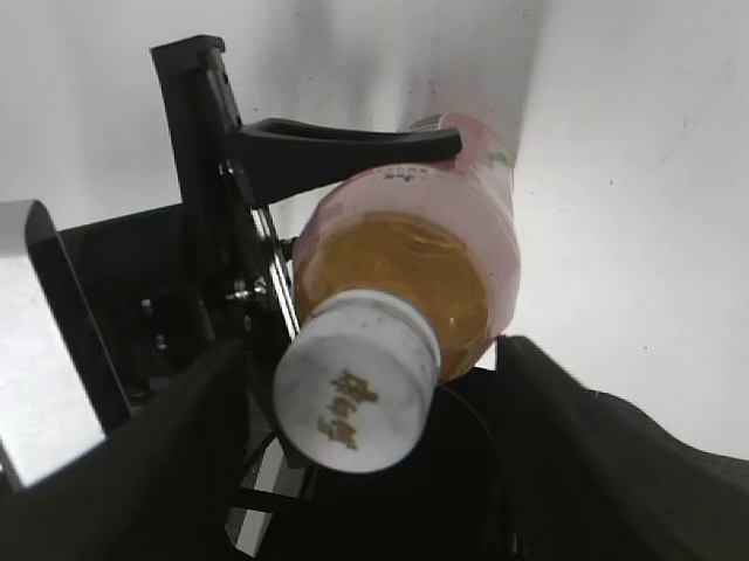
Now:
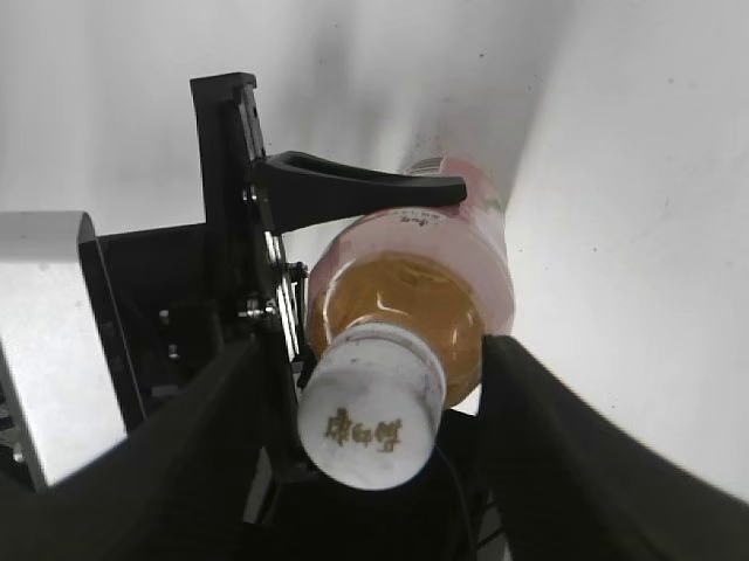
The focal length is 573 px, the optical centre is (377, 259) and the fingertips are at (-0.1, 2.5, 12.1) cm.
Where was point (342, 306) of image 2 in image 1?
[324, 277]
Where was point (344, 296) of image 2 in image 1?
[326, 265]
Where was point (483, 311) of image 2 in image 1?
[481, 269]
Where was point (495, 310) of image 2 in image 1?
[495, 267]
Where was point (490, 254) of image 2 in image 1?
[490, 207]
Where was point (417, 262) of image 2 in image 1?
[403, 221]
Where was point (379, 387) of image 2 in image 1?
[357, 360]
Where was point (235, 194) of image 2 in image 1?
[211, 169]
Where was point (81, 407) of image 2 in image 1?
[51, 410]
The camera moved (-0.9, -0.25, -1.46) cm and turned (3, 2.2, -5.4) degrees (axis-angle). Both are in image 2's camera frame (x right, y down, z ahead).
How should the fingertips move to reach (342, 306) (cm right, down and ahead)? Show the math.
In image 1: (324, 277)
Lens distortion: small
Without the rotation = (324, 277) rotated by (-3, -2.2, 5.4) degrees = (299, 301)
Parallax in x = 299 - 342 = -43 px
Pixels from centre = 299 - 377 = -78 px
Depth = (focal length * move right - pixels from centre * move ahead) / parallax = (573 * (-0.9) - (-78) * (-1.46)) / (-43) = (-515.7 - 113.88) / (-43) = -629.58 / (-43) = 14.6 cm
Right of the camera = (x - centre x) * depth / focal length = (342 - 377) * 14.6 / 573 = -0.9 cm
Down from the camera = (y - centre y) * depth / focal length = (306 - 259) * 14.6 / 573 = 1.2 cm
Offset = (right, down, depth) - fingertips = (-0.9, 1.2, 14.6) - (-0.1, 2.5, 12.1) = (-0.8, -1.3, 2.5) cm
Between the fingers? no
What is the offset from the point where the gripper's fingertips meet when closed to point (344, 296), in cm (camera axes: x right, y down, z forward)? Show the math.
In image 1: (326, 265)
Lens distortion: small
Without the rotation = (326, 265) rotated by (-3, -2.2, 5.4) degrees = (302, 289)
Parallax in x = 302 - 344 = -42 px
Pixels from centre = 302 - 377 = -75 px
Depth = (focal length * move right - pixels from centre * move ahead) / parallax = (573 * (-0.9) - (-75) * (-1.46)) / (-42) = (-515.7 - 109.5) / (-42) = -625.2 / (-42) = 14.9 cm
Right of the camera = (x - centre x) * depth / focal length = (344 - 377) * 14.9 / 573 = -0.9 cm
Down from the camera = (y - centre y) * depth / focal length = (296 - 259) * 14.9 / 573 = 1.0 cm
Offset = (right, down, depth) - fingertips = (-0.9, 1.0, 14.9) - (-0.1, 2.5, 12.1) = (-0.8, -1.5, 2.8) cm
Between the fingers? no
